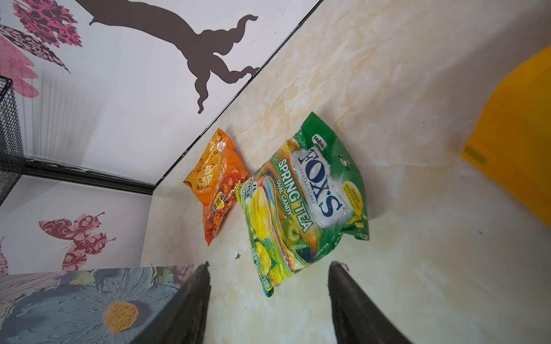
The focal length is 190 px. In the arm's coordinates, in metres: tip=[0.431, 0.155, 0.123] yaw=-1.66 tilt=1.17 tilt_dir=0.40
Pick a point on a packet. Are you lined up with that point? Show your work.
Packet: at (301, 198)
Going straight down, the gripper lands at: (361, 271)
Gap right in the image ≈ -0.028 m
Gap up in the image ≈ 0.058 m
Image right, in the arm's axes = (cos(yaw), sin(yaw)) = (cos(-1.66), sin(-1.66)) = (-0.089, -0.996)
Image up, in the arm's axes = (-sin(yaw), cos(yaw)) = (0.996, -0.089)
Move = gap right × image right + gap up × image up = -0.028 × (-0.089, -0.996) + 0.058 × (0.996, -0.089) = (0.060, 0.023) m
Target = tip + move = (0.431, 0.155) + (0.060, 0.023) = (0.491, 0.178) m
Distance to move = √(0.060² + 0.023²) = 0.064 m
Lined up (within 0.02 m)? 0.064 ≥ 0.02, so no
